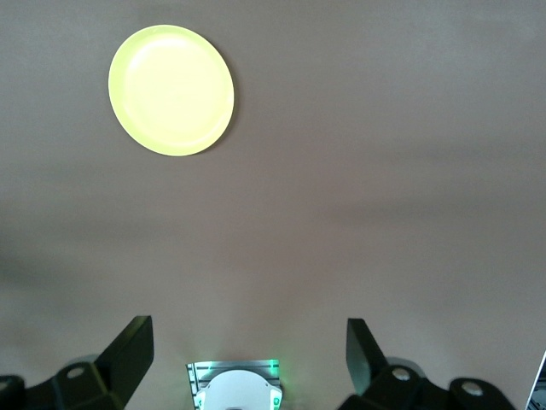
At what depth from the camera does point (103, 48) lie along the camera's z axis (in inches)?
18.91

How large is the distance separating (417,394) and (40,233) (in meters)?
0.673

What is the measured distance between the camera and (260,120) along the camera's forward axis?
0.521 metres

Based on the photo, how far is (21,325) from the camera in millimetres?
657

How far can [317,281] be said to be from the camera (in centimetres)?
63.1

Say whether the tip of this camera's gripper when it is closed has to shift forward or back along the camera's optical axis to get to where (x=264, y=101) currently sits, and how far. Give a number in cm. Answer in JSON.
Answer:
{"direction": "forward", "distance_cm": 34.7}

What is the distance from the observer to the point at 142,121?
51.5cm

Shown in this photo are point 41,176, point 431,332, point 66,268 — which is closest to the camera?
point 41,176

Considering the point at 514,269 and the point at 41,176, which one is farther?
the point at 514,269

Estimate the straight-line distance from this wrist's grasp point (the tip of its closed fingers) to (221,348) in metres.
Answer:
0.583

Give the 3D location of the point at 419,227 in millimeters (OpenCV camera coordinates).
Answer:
(260, 38, 593)

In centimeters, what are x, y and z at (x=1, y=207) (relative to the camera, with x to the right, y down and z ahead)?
(-47.4, 0.1, 56.6)

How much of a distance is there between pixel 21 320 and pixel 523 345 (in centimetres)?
103.8

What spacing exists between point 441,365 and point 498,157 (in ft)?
1.505

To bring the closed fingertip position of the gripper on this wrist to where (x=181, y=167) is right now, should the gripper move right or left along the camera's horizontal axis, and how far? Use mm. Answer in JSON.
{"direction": "left", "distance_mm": 145}

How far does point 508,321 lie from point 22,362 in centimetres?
101.8

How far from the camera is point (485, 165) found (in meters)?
0.553

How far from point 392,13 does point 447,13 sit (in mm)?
80

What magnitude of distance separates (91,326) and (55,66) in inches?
19.16

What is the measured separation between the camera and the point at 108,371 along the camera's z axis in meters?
0.112

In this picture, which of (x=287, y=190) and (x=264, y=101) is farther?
(x=287, y=190)

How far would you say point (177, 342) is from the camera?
679mm

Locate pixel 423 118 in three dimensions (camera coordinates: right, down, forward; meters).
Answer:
(0.237, -0.140, 0.524)

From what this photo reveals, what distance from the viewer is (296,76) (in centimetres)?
49.8

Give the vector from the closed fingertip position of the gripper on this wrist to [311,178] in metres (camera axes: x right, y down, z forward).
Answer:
(0.072, -0.107, 0.393)

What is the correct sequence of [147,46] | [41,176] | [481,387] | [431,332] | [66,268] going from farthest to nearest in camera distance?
[431,332], [66,268], [41,176], [147,46], [481,387]

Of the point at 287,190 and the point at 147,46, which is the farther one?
the point at 287,190
